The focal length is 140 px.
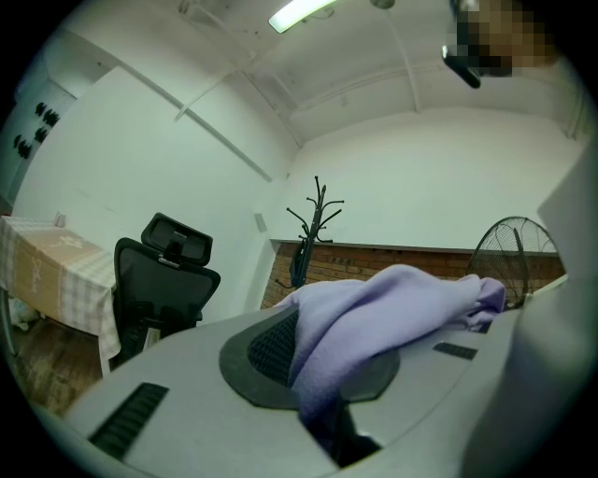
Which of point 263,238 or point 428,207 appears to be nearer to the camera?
point 428,207

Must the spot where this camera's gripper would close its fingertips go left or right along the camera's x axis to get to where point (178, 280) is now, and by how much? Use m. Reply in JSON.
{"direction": "left", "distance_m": 0.533}

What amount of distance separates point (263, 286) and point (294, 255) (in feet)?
2.82

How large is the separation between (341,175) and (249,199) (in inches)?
39.58

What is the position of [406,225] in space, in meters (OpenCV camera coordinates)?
(0.685, -0.080, 0.783)

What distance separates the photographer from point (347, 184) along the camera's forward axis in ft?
3.94

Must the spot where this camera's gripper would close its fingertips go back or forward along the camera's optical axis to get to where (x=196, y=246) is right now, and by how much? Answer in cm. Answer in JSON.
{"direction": "forward", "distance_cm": 44.4}

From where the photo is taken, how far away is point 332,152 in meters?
1.51

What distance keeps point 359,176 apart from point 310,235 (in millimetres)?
780

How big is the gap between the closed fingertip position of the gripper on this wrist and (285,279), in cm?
133.3

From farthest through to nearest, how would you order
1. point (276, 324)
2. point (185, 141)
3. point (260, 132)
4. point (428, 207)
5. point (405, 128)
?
point (260, 132), point (405, 128), point (185, 141), point (428, 207), point (276, 324)

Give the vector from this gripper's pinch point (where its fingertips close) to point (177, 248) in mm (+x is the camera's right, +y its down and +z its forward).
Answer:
(-485, -11, 331)

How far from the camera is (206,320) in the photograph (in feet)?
3.64

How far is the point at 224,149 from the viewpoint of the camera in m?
1.20

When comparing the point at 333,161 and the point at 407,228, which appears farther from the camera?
the point at 333,161

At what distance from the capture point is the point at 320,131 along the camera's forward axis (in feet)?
5.79

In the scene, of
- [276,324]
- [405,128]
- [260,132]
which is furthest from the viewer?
[260,132]

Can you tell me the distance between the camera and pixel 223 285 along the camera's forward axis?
1.27 metres

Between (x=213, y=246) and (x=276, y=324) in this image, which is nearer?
(x=276, y=324)

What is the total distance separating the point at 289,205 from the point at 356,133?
1.22 metres

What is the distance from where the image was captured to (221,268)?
1.26m

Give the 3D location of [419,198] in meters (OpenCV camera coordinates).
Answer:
(0.812, -0.272, 0.782)

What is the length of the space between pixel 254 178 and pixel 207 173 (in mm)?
525

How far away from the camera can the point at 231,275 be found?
1.33m

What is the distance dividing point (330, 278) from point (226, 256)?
100.6cm

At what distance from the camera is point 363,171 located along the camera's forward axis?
3.750ft

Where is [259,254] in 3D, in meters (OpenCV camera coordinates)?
(-0.439, 0.176, 1.453)
